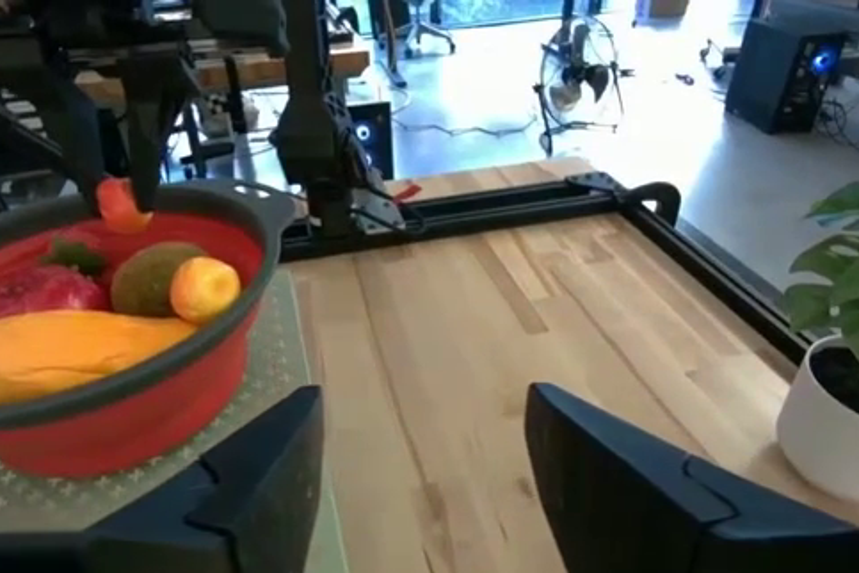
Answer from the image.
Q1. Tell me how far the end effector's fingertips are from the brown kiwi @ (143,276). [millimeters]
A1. ~225 mm.

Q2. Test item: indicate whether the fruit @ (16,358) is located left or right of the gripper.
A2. Left.

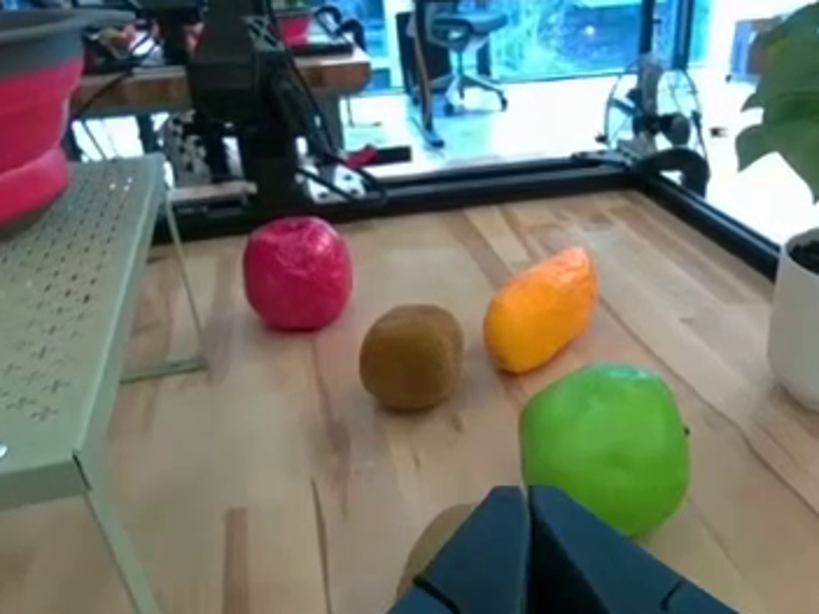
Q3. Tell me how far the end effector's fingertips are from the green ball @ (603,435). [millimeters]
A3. ~205 mm.

